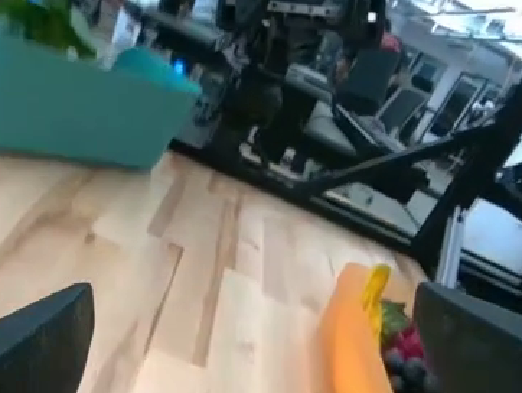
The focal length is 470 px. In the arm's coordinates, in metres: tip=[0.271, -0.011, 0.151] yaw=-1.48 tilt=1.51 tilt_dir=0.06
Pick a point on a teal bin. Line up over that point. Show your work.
Teal bin: pixel (36, 103)
Spot straight below the gripper: below the picture
Gap right in the picture ≈ -0.166 m
Gap up in the picture ≈ 0.374 m
Picture right, in the arm's axes = (cos(yaw), sin(yaw)) = (cos(-1.48), sin(-1.48)) = (0.091, -0.996)
Picture up, in the arm's axes = (-sin(yaw), cos(yaw)) = (0.996, 0.091)
Move = gap right × picture right + gap up × picture up = -0.166 × (0.091, -0.996) + 0.374 × (0.996, 0.091) = (0.357, 0.199) m
Target = tip + move = (0.271, -0.011) + (0.357, 0.199) = (0.628, 0.188) m
Length of the move = √(0.357² + 0.199²) = 0.409 m
Lined up before the move (within 0.02 m)? 0.409 ≥ 0.02, so no
